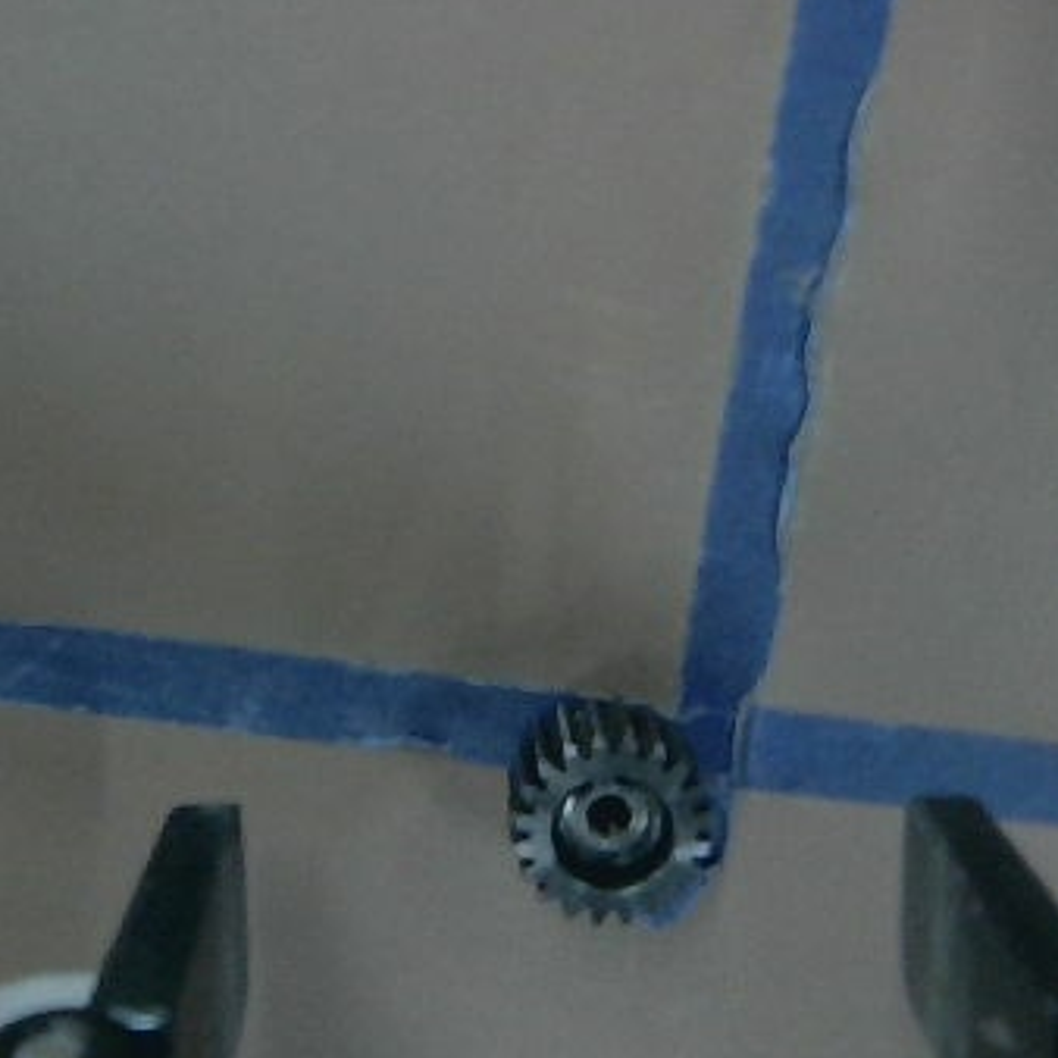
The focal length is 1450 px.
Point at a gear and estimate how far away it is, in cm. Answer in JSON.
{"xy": [611, 802], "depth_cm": 16.1}
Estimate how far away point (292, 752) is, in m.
0.165
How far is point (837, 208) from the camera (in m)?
0.155
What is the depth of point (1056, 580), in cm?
16.2
